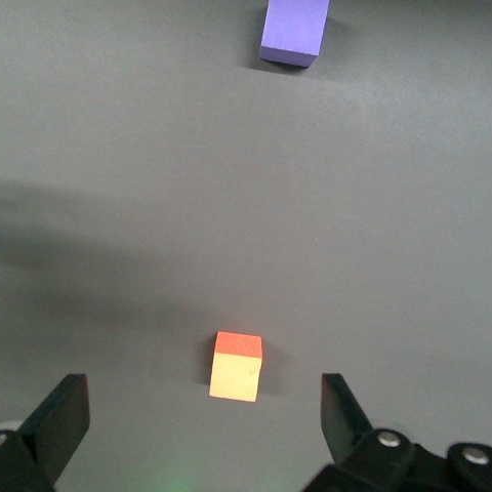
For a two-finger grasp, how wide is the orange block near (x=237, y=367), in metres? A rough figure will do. About 0.06m.
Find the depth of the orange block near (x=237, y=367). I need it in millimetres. I'd estimate 495mm.
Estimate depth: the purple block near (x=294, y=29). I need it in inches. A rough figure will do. It's roughly 16in from the lens.
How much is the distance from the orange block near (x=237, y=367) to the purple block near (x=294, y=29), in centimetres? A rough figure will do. It comes to 39cm.
